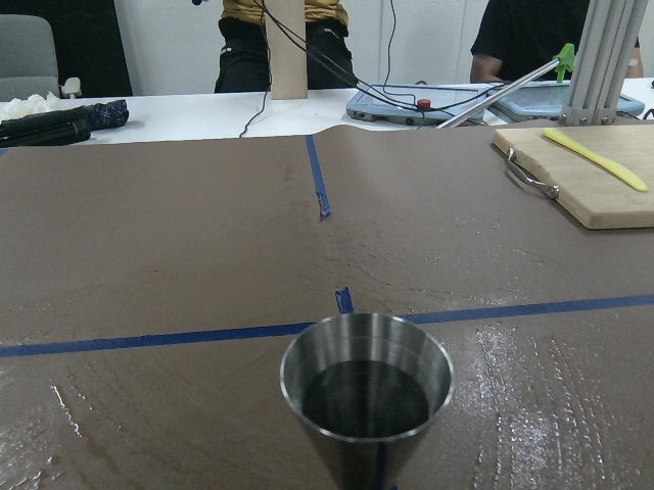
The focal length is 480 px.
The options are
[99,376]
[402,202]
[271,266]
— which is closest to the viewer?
[99,376]

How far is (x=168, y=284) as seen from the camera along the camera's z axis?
363 millimetres

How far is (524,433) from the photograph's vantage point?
0.247 meters

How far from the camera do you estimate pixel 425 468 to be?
0.757 ft

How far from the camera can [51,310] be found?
33.8 centimetres

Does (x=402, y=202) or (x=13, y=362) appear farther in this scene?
(x=402, y=202)

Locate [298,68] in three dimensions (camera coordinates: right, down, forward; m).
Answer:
(-0.071, -0.444, 1.179)

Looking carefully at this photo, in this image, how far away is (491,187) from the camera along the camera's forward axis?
1.653 ft

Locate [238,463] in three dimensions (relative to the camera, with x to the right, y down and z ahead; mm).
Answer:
(-44, 107, 234)

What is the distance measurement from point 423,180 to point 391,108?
0.549 m

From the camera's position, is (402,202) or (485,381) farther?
(402,202)

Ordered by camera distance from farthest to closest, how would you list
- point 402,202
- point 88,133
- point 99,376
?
point 88,133 > point 402,202 > point 99,376

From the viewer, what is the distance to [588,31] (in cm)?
60.7

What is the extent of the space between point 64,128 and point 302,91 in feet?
1.834

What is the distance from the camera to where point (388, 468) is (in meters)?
0.133

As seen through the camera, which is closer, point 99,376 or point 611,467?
point 611,467

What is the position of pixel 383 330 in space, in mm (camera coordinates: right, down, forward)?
(18, 26, 150)

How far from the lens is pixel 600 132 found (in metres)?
0.597

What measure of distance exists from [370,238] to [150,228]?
0.202 metres

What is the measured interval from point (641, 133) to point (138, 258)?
0.607m

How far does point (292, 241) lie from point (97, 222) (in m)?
0.191

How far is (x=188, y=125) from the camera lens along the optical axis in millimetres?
1044

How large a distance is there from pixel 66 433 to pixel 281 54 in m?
1.073
